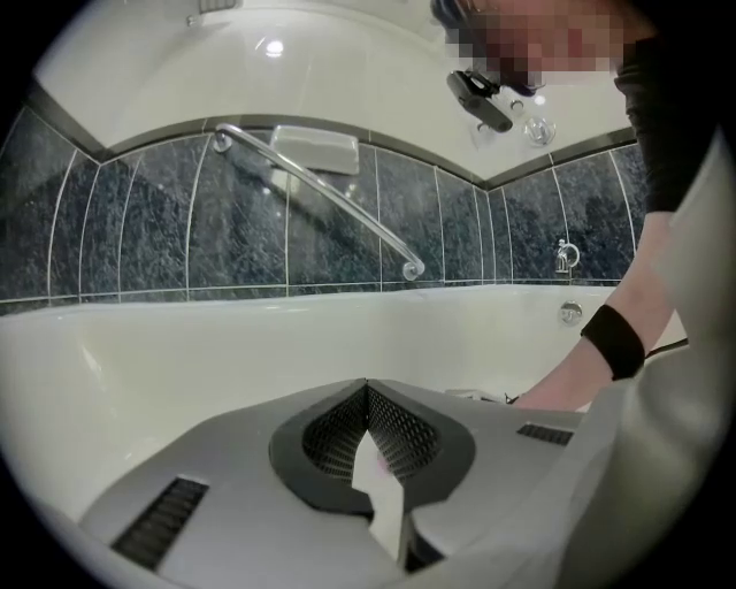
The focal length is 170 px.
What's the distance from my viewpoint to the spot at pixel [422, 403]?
3.0 inches

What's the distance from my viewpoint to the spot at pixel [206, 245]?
11.6 inches

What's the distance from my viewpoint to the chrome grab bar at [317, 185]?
11.8 inches

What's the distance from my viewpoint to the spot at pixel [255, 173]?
12.6 inches

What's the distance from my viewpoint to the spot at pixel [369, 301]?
15.9 inches

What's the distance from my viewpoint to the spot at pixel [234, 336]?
11.6 inches

